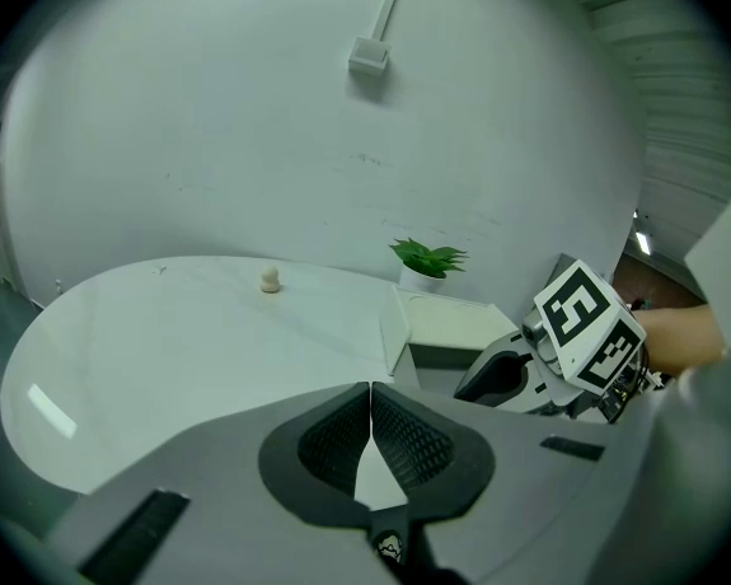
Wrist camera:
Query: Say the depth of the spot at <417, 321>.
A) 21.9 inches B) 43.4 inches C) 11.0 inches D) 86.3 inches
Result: C
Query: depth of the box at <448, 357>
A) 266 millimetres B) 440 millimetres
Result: A
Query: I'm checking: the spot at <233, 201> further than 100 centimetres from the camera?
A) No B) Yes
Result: A
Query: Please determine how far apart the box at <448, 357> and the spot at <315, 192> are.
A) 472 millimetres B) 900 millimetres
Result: A
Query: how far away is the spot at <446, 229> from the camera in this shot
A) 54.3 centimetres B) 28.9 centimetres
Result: A
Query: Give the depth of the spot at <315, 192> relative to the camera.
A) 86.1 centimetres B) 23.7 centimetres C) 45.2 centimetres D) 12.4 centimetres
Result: C
